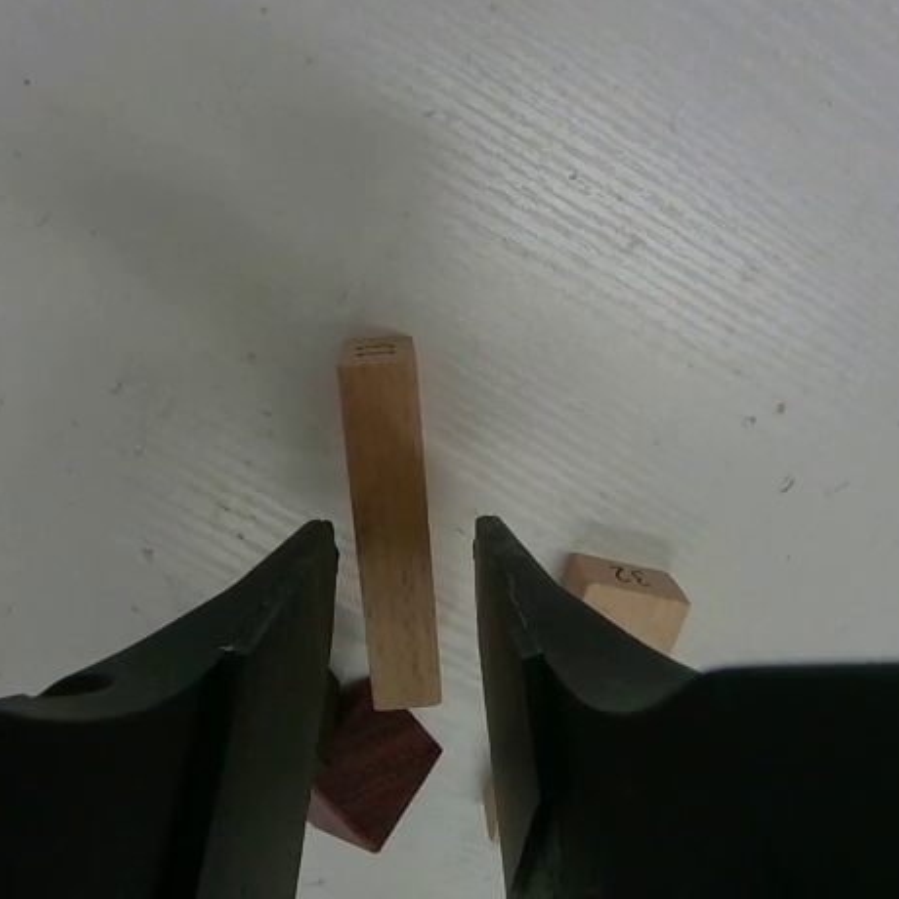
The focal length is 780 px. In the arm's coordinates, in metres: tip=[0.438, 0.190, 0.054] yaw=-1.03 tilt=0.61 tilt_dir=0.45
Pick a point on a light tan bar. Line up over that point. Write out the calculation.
Light tan bar: at (391, 518)
Going straight down, the gripper lands at: (405, 535)
Offset right in the image ≈ -0.002 m
Offset up in the image ≈ 0.004 m
Image right, in the arm's axes = (cos(yaw), sin(yaw)) = (cos(-1.03), sin(-1.03)) = (0.515, -0.857)
Image up, in the arm's axes = (-sin(yaw), cos(yaw)) = (0.857, 0.515)
Move = offset right * image right + offset up * image up = -0.002 * (0.515, -0.857) + 0.004 * (0.857, 0.515) = (0.002, 0.004) m
New position = tip + move = (0.438, 0.190) + (0.002, 0.004) = (0.440, 0.194) m
Distance to move = sqrt(0.002^2 + 0.004^2) = 0.004 m
Lined up before moving (within 0.02 m)? 0.004 < 0.02, so yes
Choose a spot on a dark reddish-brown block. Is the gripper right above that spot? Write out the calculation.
Dark reddish-brown block: at (376, 769)
Going straight down, the gripper lands at: (405, 535)
Offset right in the image ≈ -0.008 m
Offset up in the image ≈ -0.066 m
Image right, in the arm's axes = (cos(yaw), sin(yaw)) = (cos(-1.03), sin(-1.03)) = (0.515, -0.857)
Image up, in the arm's axes = (-sin(yaw), cos(yaw)) = (0.857, 0.515)
Move = offset right * image right + offset up * image up = -0.008 * (0.515, -0.857) + (-0.066) * (0.857, 0.515) = (-0.061, -0.027) m
New position = tip + move = (0.438, 0.190) + (-0.061, -0.027) = (0.377, 0.163) m
Distance to move = sqrt((-0.061)^2 + (-0.027)^2) = 0.067 m
Lined up (within 0.02 m)? 0.067 >= 0.02, so no
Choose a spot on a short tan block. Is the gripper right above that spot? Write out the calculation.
Short tan block: at (628, 595)
Going straight down, the gripper lands at: (405, 535)
Offset right in the image ≈ 0.049 m
Offset up in the image ≈ -0.021 m
Image right, in the arm's axes = (cos(yaw), sin(yaw)) = (cos(-1.03), sin(-1.03)) = (0.515, -0.857)
Image up, in the arm's axes = (-sin(yaw), cos(yaw)) = (0.857, 0.515)
Move = offset right * image right + offset up * image up = 0.049 * (0.515, -0.857) + (-0.021) * (0.857, 0.515) = (0.007, -0.053) m
New position = tip + move = (0.438, 0.190) + (0.007, -0.053) = (0.445, 0.137) m
Distance to move = sqrt(0.007^2 + (-0.053)^2) = 0.053 m
Lined up (within 0.02 m)? 0.053 >= 0.02, so no
